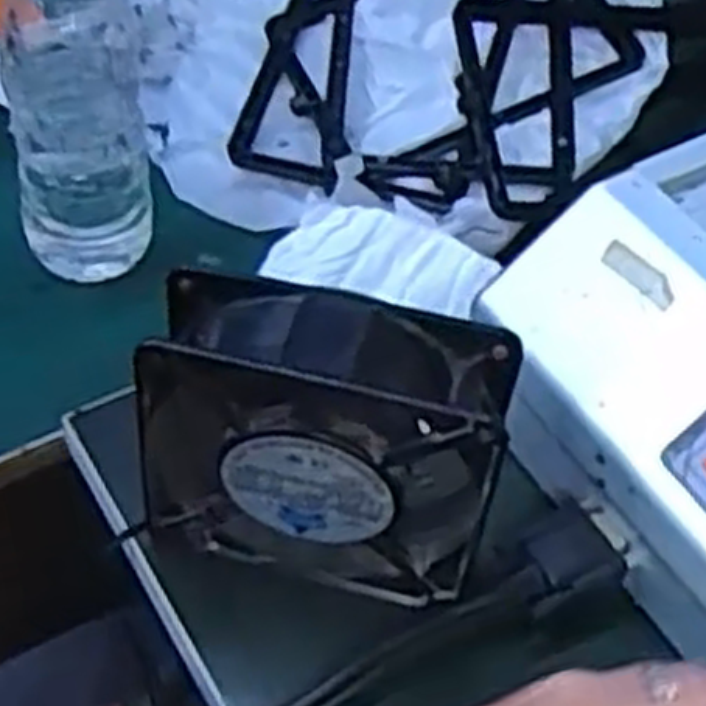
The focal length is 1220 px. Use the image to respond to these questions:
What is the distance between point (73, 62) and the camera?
523mm

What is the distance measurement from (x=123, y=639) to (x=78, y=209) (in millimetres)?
202

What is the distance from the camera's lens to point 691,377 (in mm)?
410

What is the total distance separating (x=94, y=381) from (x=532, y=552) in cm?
19.7

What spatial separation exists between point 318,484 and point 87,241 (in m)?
0.193

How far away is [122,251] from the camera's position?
1.815 ft

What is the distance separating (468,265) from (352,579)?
0.149 m

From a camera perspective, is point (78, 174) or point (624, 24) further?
point (624, 24)

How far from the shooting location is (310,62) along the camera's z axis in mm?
639

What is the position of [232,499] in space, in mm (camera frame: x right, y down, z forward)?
(-44, 52, 441)

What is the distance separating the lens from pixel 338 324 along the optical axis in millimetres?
392

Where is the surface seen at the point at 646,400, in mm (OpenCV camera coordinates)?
(97, 15, 416)

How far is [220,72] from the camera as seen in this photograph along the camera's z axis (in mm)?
636

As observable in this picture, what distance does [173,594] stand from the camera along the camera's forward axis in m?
0.465

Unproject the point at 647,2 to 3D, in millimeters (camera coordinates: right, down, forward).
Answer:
(149, -178, 619)

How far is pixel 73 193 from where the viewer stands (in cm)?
52.7

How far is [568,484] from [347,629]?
0.099m

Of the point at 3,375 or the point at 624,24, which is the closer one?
the point at 3,375

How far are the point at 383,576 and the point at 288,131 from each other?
0.258m

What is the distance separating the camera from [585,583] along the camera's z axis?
44.8 centimetres
